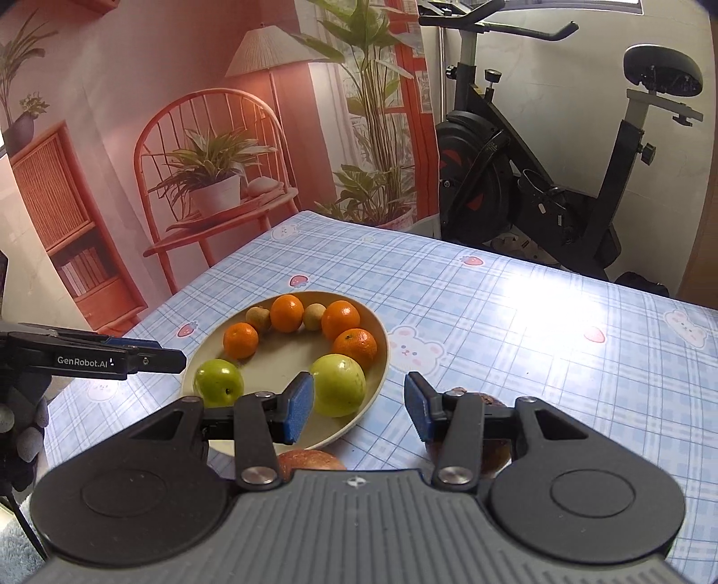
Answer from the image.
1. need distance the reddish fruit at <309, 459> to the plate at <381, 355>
about 12.0 centimeters
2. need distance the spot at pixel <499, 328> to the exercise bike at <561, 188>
about 54.3 centimeters
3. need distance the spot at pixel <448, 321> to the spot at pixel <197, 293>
about 35.2 centimeters
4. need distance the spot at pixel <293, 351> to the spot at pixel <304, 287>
about 11.3 centimeters
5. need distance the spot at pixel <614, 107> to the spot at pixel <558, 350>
about 100.9 centimeters
